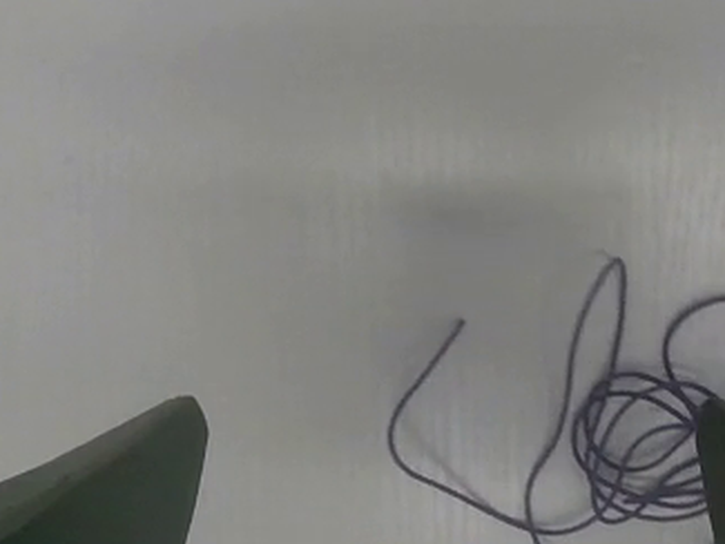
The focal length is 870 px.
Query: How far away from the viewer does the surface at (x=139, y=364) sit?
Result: roughly 30.3 cm
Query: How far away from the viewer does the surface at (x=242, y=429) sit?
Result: roughly 29.9 cm
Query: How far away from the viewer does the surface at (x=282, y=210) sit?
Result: roughly 28.8 cm
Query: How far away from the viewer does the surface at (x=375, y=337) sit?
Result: roughly 28.7 cm
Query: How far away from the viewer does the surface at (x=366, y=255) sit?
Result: roughly 28.4 cm
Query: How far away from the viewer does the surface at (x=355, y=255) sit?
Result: roughly 28.5 cm
